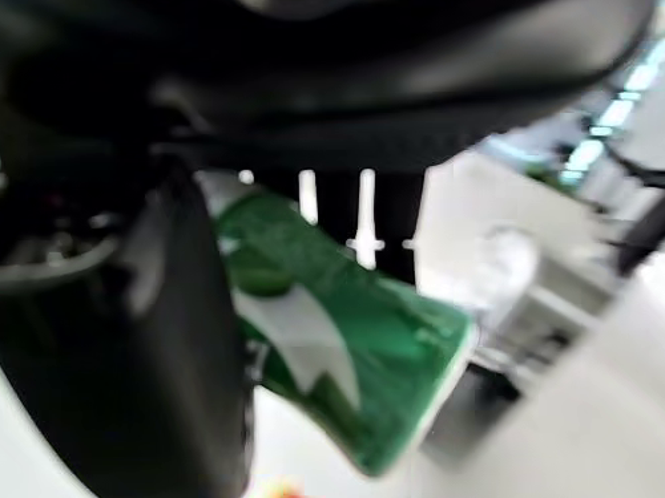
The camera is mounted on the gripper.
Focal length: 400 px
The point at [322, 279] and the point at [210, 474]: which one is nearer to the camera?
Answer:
Pretty sure it's the point at [210, 474].
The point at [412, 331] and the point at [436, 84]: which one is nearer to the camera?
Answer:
Pretty sure it's the point at [436, 84].
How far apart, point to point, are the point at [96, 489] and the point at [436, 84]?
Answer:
Roughly 81mm.
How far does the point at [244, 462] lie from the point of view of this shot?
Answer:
80mm or so.
